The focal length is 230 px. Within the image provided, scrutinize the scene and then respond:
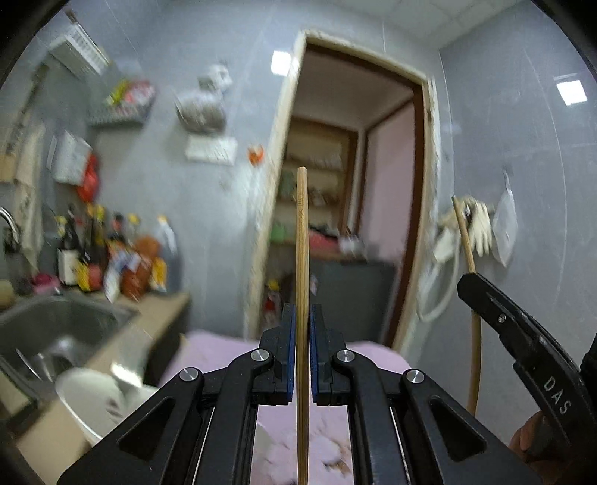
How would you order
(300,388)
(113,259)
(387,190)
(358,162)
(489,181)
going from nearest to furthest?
(300,388) → (113,259) → (489,181) → (387,190) → (358,162)

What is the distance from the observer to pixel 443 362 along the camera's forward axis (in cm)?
80.0

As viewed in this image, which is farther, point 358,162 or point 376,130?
point 358,162

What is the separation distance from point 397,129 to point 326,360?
70.89 inches

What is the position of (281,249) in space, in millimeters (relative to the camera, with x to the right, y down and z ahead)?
(-174, -21, 2137)

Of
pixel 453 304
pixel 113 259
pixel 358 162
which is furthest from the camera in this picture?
pixel 358 162

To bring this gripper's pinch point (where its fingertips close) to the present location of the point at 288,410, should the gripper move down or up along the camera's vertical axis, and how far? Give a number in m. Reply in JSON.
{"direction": "down", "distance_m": 0.208}

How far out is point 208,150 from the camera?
26.83 inches

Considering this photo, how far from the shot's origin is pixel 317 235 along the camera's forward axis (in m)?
1.955

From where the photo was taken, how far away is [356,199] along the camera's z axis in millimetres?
2042

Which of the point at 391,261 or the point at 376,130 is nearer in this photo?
the point at 391,261

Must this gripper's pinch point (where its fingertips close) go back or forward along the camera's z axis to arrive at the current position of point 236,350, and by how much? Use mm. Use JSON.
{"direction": "forward", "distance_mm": 297}

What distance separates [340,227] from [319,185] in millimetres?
457

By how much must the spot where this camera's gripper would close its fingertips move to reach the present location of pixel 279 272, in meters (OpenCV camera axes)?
(-0.189, 0.165, 2.015)

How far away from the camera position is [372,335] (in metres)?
1.350

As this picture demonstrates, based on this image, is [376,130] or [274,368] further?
[376,130]

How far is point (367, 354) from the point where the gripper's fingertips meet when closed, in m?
0.417

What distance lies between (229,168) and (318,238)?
1.283 m

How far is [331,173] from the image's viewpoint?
2.173 metres

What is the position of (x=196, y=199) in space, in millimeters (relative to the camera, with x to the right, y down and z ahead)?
(-347, -176, 702)

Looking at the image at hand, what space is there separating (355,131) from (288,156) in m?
0.731

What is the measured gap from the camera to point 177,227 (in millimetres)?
697

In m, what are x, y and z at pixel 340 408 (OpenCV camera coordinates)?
(0.066, 0.253, 0.303)

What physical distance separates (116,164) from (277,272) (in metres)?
1.690

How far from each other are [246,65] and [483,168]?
107.0 cm

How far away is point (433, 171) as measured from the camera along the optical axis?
0.889 m

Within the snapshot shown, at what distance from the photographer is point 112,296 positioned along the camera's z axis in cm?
49.2
